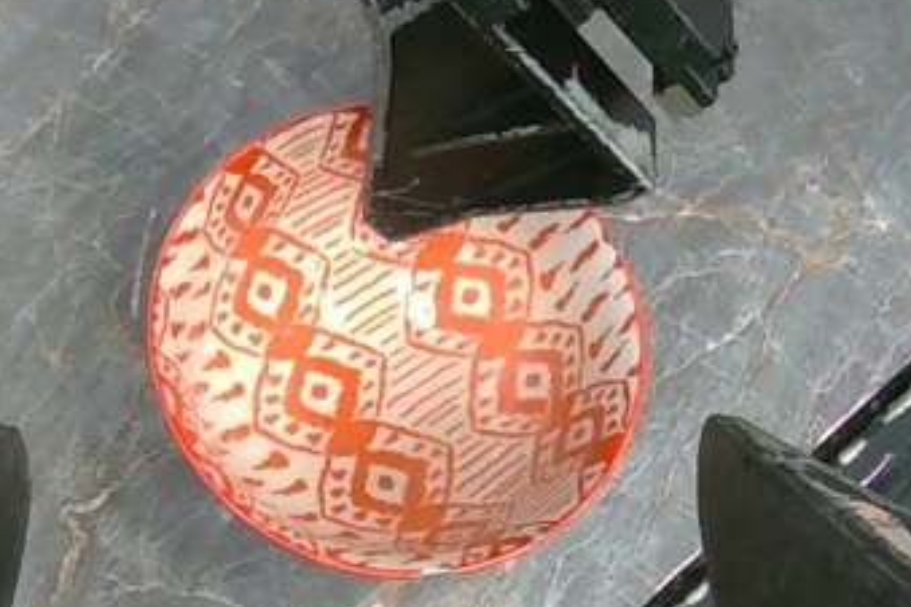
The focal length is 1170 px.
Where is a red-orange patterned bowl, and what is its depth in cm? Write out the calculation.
Pixel: (399, 377)
Opposite edges: (163, 250), (614, 464)
Span in pixels = sqrt((614 - 163)^2 + (464 - 250)^2) = 499 px
Real span: about 11.6 cm
Depth = focal length * real span / span in pixels = 1170 * 11.6 / 499 = 27.2 cm
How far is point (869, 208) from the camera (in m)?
0.371
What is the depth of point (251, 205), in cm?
28.1
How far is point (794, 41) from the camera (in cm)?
39.1
